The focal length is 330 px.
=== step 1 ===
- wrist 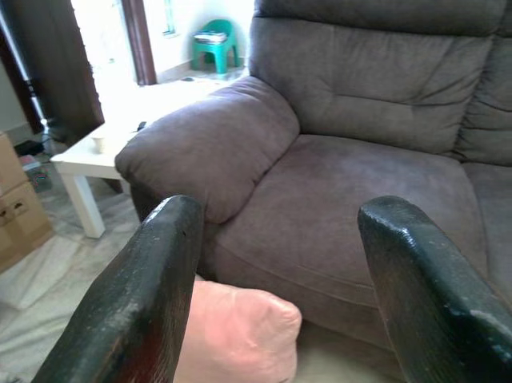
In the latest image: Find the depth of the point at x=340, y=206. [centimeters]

64.8

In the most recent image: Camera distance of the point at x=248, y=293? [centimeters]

62.4

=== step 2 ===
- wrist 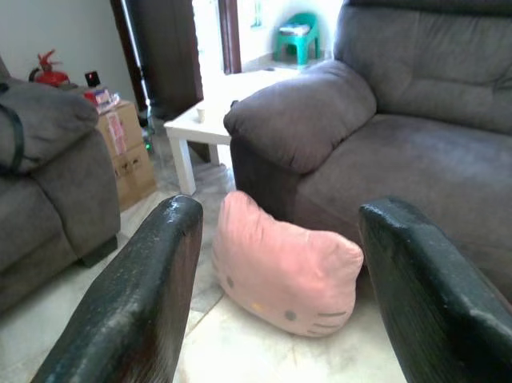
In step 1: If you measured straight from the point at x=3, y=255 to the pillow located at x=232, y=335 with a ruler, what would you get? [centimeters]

84.5

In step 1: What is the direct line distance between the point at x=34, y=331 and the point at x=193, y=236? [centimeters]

103.1

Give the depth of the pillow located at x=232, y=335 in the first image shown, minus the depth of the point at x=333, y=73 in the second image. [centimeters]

-39.5

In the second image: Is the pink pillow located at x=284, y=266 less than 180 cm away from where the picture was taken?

Yes.

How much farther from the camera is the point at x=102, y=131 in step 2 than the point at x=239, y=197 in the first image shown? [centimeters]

48.0

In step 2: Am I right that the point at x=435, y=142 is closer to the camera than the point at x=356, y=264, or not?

No.

